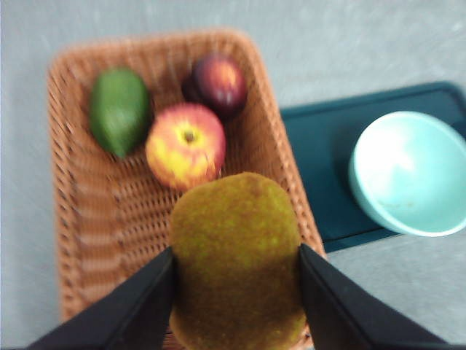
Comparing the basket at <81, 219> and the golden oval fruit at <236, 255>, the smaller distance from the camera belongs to the golden oval fruit.
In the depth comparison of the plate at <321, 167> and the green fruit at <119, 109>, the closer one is the green fruit.
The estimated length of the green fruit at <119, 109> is 8.1 cm.
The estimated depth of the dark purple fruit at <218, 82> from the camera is 29.6 cm.
